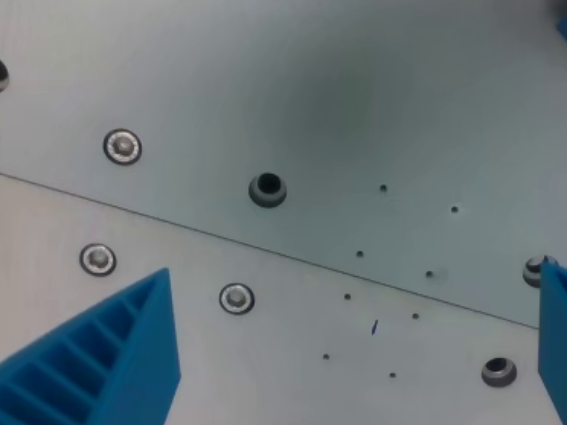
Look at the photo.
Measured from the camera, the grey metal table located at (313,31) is 0.41 m away.
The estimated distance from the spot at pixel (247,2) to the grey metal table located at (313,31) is 0.03 m.
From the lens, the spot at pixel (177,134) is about 0.43 m away.
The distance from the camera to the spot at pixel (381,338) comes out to 0.46 m.
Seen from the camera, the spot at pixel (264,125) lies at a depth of 0.43 m.
